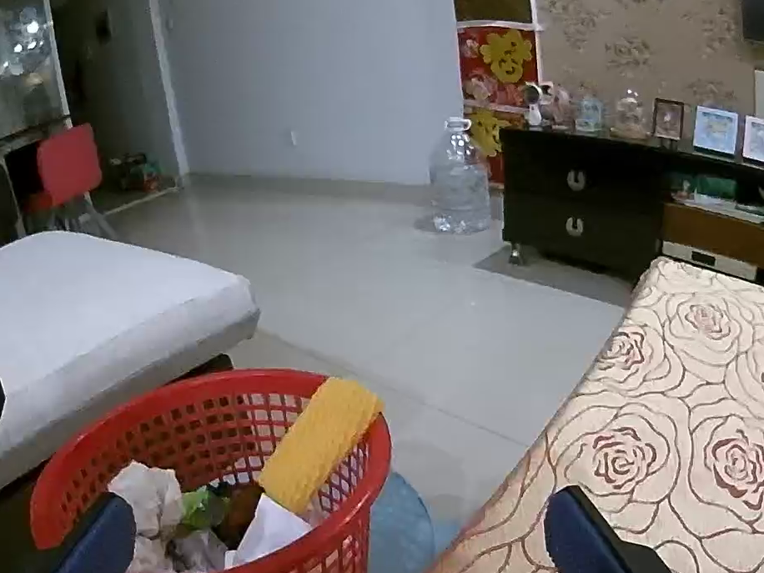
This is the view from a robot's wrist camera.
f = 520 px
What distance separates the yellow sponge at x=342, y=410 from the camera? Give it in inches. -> about 11.0 in
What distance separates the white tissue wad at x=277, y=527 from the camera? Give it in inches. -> about 10.4 in
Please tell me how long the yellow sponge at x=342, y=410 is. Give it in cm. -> about 7.8 cm
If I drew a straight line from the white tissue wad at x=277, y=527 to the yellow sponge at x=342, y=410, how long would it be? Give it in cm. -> about 7.3 cm
